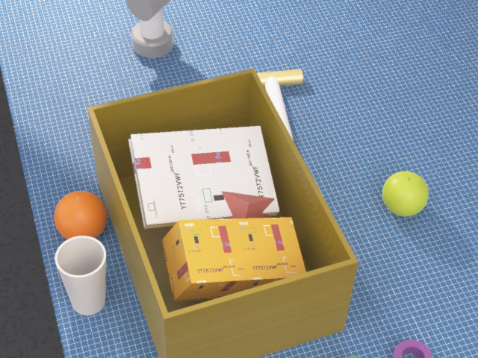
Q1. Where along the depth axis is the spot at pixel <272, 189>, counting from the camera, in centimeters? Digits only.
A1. 137

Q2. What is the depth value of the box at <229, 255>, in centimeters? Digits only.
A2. 124

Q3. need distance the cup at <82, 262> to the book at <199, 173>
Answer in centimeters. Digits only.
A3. 21

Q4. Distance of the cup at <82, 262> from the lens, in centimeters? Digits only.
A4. 133

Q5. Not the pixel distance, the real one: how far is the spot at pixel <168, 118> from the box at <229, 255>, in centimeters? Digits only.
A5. 29

